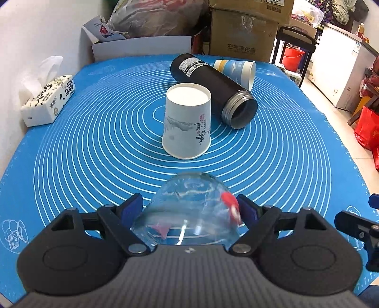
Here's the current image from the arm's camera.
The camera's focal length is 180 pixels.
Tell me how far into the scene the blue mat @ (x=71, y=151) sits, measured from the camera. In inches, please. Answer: 9.0 in, roughly.
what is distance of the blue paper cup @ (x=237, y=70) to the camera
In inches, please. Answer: Maybe 12.9 in.
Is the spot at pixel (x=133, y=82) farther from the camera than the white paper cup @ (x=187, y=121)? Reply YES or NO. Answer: YES
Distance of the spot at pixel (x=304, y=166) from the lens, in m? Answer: Approximately 0.228 m.
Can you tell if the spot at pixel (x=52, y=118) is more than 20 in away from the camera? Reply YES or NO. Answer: NO
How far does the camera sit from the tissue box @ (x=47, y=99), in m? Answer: I'd say 0.245 m.
